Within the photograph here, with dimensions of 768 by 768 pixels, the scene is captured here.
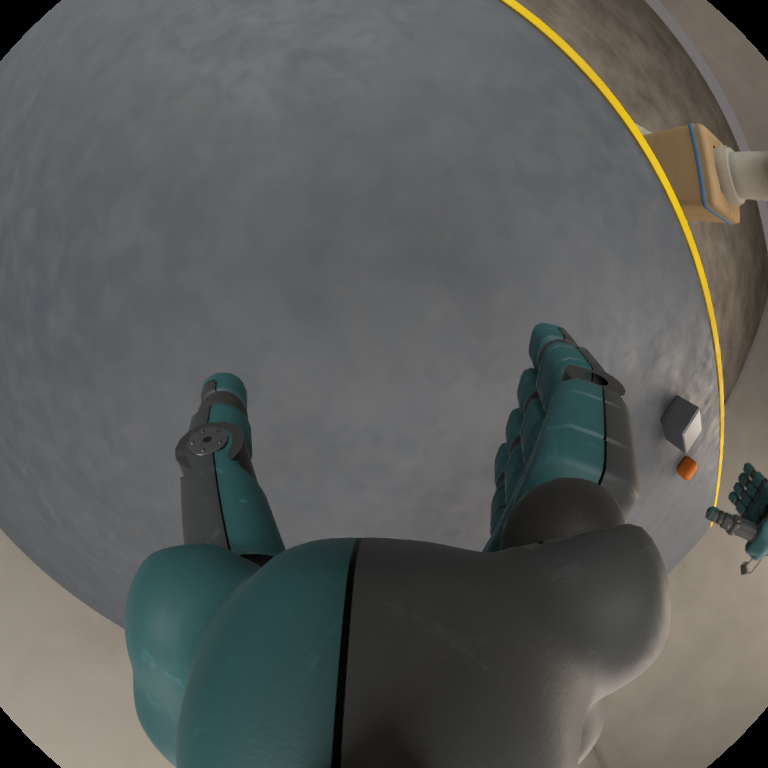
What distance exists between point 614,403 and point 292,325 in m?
0.24

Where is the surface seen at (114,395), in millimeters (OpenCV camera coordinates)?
(-307, 13, 248)

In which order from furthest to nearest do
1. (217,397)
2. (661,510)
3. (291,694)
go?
(661,510)
(217,397)
(291,694)

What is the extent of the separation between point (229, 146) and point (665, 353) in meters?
0.60

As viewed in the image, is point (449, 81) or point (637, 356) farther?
point (637, 356)

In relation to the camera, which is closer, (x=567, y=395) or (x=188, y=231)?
(x=567, y=395)

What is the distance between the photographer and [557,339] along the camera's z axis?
129 millimetres

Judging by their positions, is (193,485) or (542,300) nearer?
(193,485)

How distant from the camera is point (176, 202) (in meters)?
0.19

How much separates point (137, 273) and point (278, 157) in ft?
0.56

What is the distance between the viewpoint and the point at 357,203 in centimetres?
22.0

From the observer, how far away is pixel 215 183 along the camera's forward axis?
194 mm

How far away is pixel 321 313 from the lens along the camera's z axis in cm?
25.1

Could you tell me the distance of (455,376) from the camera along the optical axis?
0.944 feet

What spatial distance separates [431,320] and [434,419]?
0.10 m

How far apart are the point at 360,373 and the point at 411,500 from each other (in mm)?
171

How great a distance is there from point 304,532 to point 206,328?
10.53 inches

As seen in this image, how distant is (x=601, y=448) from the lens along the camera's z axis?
53 mm

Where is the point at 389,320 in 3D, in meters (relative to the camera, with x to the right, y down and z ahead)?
(0.005, -0.055, 0.260)

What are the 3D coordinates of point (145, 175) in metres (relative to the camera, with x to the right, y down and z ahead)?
(-0.227, -0.199, 0.174)

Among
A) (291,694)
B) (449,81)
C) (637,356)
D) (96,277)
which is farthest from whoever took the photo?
(637,356)

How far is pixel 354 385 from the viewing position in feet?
0.91

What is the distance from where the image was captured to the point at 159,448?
0.912 feet
